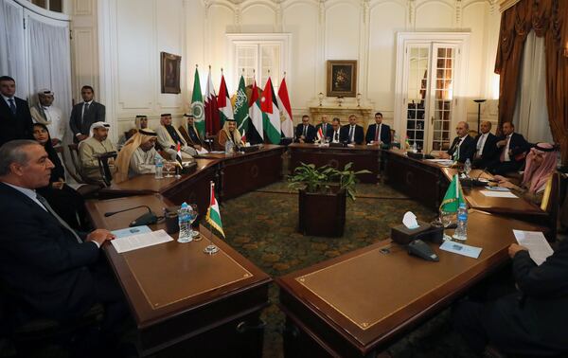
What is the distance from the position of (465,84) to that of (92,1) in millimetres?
7945

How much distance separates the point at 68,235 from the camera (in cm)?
226

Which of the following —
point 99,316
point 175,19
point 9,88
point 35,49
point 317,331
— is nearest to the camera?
point 317,331

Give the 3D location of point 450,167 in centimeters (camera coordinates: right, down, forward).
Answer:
(221, -16, 520)

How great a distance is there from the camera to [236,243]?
420 cm

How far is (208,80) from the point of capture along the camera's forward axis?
28.6 feet

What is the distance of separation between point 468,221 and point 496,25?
779cm

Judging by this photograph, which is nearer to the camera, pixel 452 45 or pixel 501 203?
pixel 501 203

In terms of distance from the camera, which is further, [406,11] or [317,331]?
[406,11]

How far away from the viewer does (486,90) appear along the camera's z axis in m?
8.98

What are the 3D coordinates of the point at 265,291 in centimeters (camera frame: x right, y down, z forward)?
(-8, 51, 178)

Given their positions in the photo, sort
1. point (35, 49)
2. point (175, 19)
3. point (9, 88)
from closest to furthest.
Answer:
point (9, 88), point (35, 49), point (175, 19)

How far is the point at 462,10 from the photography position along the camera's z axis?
898cm

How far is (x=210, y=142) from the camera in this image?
7801mm

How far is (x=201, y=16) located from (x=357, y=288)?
8.76 metres

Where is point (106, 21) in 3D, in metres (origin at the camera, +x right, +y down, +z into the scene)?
(-2.88, -2.56, 6.33)

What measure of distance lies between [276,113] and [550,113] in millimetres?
4897

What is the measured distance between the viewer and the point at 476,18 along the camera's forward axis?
896cm

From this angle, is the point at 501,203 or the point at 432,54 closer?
the point at 501,203

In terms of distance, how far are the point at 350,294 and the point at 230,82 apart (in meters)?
9.03

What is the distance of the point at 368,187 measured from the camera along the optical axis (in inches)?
278

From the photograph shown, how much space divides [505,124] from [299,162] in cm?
364

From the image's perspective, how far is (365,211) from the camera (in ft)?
18.1
